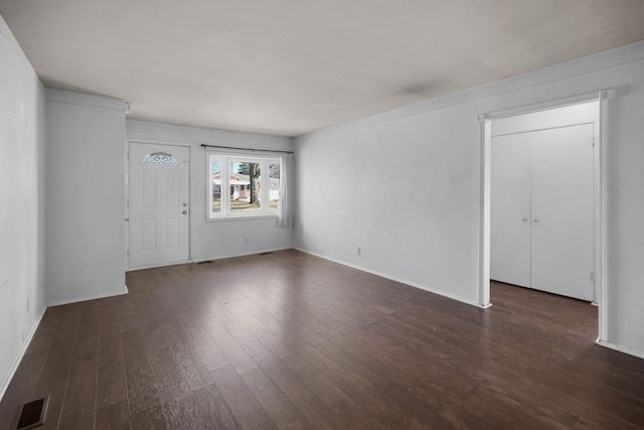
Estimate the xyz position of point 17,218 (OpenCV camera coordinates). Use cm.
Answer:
(-242, 2, 245)

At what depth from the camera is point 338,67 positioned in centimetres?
291

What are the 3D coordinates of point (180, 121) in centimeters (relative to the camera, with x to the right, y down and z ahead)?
(-238, -158, 518)

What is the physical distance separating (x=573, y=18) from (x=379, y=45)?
1.29 meters

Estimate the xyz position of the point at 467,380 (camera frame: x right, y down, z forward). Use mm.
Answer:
(1022, 1160, 2162)

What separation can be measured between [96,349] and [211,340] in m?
0.93

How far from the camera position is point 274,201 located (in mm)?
6930

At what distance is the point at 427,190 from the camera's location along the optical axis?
4070 millimetres

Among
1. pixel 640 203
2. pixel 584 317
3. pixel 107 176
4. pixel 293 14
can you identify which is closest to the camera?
pixel 293 14

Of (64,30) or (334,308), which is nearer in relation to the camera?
(64,30)

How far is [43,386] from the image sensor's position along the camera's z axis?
210 centimetres

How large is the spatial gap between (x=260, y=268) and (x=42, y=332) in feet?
9.40

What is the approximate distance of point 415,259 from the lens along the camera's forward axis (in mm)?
4266

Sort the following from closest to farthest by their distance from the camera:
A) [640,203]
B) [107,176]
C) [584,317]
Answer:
[640,203] → [584,317] → [107,176]

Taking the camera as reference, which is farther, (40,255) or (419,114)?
(419,114)

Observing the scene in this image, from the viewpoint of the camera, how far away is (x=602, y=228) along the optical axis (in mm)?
2633

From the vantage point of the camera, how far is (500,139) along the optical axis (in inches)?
172

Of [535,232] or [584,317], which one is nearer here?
[584,317]

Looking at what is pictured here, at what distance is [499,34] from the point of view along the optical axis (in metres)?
2.28

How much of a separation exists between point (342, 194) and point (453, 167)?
219 centimetres

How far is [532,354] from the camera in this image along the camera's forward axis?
2486 millimetres

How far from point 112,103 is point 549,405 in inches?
202

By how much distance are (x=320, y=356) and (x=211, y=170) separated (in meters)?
4.53
